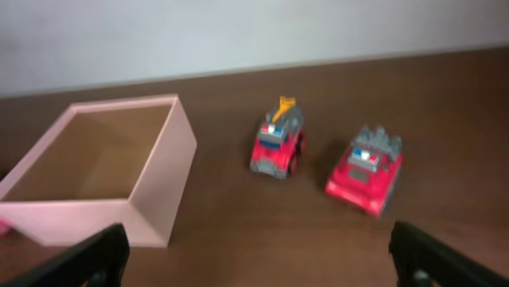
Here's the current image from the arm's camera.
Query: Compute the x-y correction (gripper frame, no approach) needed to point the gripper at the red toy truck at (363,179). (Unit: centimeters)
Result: It's 12.0 centimeters to the right and 8.2 centimeters down.
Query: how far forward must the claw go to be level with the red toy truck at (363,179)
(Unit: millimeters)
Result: 168 millimeters in the pointing direction.
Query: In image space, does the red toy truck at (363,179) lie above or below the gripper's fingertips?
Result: The red toy truck at (363,179) appears above the gripper's fingertips in the shot.
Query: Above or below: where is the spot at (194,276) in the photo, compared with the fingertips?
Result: In the photo, the spot at (194,276) is below the fingertips.
